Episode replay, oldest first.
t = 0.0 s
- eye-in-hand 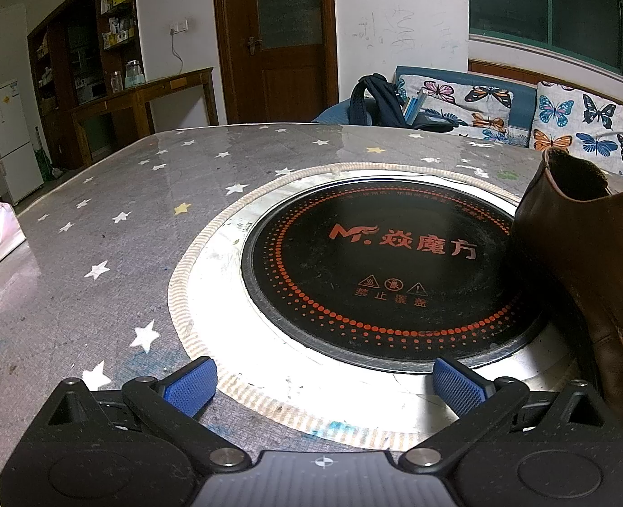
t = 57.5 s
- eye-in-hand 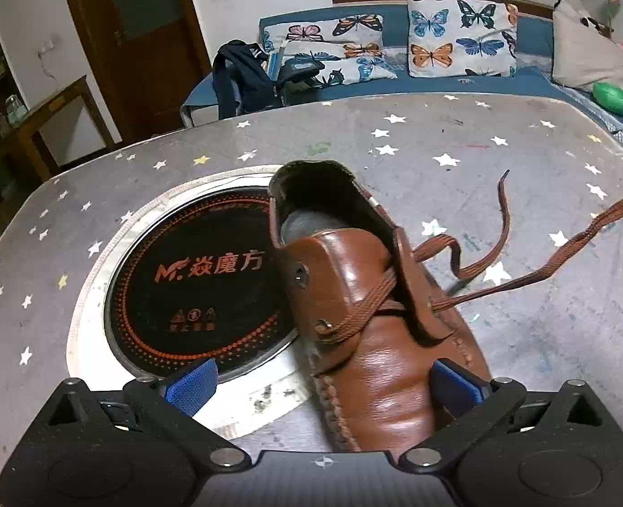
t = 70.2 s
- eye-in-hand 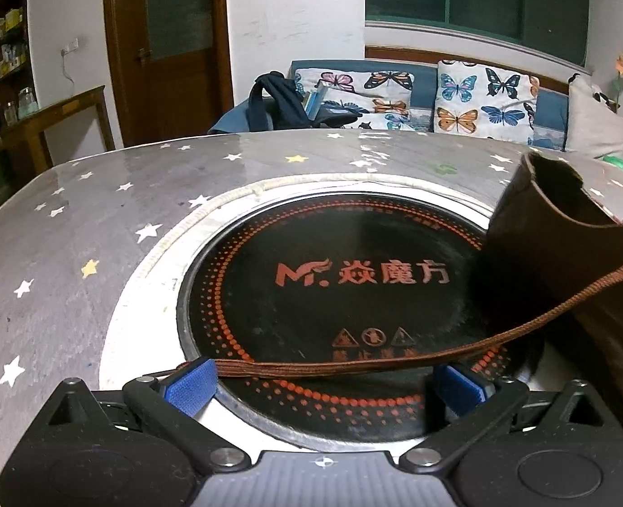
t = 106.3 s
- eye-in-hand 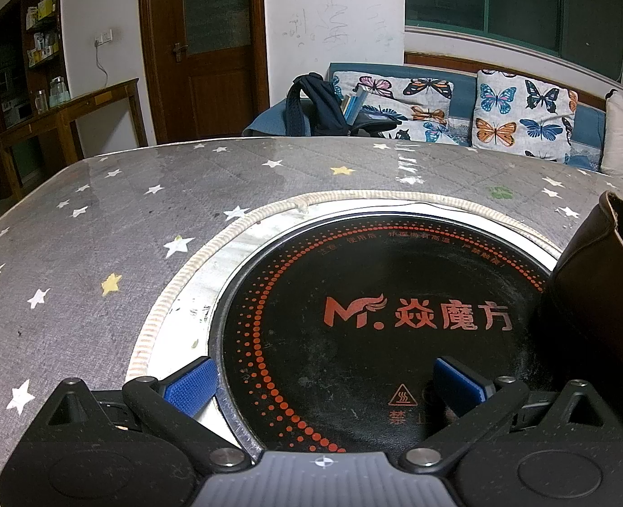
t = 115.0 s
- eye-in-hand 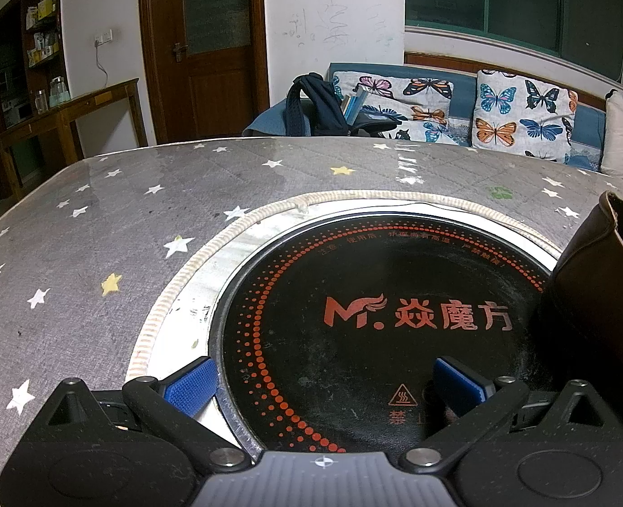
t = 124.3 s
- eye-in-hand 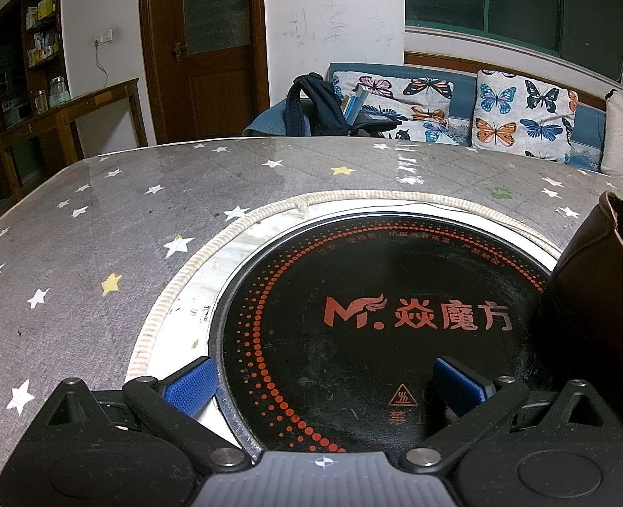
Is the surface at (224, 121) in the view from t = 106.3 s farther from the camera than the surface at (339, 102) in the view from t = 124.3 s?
yes

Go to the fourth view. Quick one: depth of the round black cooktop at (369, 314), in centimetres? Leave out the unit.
18.2

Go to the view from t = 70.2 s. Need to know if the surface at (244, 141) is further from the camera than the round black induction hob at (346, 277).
yes

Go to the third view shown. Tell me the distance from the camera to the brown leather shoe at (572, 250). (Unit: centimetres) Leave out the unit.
12.0

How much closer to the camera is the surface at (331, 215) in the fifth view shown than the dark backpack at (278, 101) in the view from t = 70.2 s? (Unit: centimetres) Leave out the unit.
82.1

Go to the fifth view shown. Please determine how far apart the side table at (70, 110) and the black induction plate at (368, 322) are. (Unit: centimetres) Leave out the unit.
195.0

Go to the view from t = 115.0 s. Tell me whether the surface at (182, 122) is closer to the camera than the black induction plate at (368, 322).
no

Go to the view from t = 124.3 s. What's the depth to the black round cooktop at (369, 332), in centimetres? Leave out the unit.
17.1

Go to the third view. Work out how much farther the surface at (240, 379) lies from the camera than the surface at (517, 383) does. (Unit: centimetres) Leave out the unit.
6.8

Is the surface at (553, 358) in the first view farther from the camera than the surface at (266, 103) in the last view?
no

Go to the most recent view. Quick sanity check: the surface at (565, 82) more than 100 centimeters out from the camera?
yes

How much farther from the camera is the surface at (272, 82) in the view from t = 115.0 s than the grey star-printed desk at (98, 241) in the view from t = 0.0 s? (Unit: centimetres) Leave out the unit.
149.3

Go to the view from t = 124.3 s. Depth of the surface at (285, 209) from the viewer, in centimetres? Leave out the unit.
28.0

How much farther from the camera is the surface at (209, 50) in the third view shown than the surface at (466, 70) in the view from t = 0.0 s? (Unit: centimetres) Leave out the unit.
27.1

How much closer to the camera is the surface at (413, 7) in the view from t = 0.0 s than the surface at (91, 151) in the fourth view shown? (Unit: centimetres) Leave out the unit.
68.1

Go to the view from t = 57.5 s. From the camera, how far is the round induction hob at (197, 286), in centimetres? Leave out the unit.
28.7

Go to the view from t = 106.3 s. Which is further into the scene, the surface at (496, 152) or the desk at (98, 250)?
surface at (496, 152)

